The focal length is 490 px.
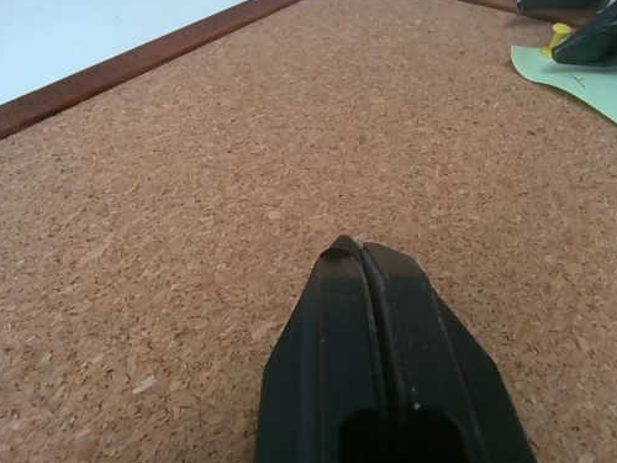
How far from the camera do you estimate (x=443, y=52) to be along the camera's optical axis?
197 mm

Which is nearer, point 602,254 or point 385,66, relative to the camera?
point 602,254

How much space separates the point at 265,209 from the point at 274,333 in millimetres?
39

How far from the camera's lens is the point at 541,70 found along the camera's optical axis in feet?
0.59

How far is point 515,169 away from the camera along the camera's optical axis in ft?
0.46

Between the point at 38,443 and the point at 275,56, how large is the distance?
0.16 meters

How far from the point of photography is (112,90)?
18.2 centimetres

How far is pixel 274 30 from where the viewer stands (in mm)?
217

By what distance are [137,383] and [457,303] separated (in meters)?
0.07

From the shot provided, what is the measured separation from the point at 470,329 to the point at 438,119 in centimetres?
8.2

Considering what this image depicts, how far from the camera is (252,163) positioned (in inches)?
5.75

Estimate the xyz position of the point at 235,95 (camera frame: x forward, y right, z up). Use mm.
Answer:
(176, -27, 49)

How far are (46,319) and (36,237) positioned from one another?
2.8 centimetres

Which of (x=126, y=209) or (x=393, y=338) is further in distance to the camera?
(x=126, y=209)

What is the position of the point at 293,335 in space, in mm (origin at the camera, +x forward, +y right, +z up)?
(77, -2, -16)

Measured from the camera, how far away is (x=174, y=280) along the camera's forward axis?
0.12 meters

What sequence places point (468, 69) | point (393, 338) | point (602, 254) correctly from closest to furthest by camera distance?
point (393, 338) → point (602, 254) → point (468, 69)

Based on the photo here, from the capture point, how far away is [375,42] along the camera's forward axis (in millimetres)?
204

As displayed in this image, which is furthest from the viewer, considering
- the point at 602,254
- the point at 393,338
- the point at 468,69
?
the point at 468,69

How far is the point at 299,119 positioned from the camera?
0.533 feet

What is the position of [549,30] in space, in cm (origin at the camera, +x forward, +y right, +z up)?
(21.0, 10.8, 9.0)

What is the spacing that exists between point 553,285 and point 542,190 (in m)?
0.03
